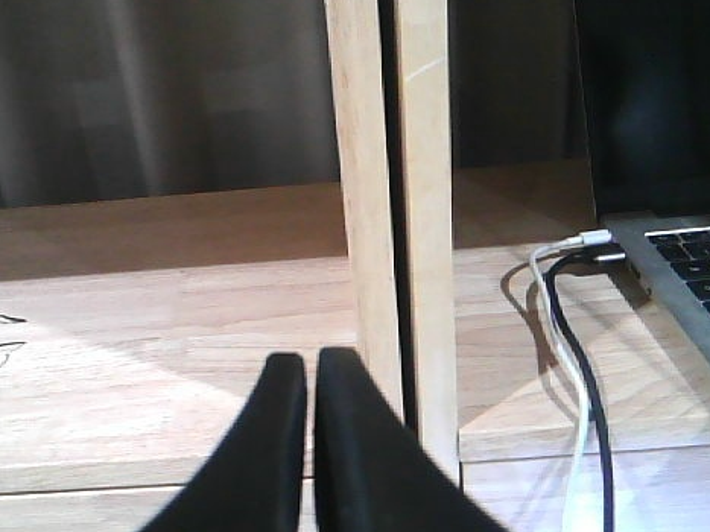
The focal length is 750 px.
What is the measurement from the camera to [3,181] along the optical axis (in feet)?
2.209

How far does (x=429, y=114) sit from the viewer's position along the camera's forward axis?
27.8cm

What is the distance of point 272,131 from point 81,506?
15.49 inches

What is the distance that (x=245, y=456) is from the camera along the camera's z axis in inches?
3.40

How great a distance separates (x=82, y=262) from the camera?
520 mm

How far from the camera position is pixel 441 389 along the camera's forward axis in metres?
0.341

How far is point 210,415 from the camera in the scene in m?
0.370

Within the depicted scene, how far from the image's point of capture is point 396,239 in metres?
0.317

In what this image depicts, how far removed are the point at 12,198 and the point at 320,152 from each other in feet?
0.944

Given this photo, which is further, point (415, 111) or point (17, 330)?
point (17, 330)

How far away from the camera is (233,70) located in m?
0.645

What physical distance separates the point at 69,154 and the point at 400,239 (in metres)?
0.461

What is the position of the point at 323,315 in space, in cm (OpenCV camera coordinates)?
(-1.9, 2.9, 43.7)

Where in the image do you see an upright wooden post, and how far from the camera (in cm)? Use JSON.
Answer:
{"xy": [364, 157], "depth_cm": 27.8}

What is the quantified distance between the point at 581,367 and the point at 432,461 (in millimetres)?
298

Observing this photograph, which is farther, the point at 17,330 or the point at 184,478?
the point at 17,330

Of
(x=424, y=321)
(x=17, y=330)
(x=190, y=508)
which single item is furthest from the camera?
(x=17, y=330)

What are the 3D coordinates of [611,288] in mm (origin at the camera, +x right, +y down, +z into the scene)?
(147, 12, 448)
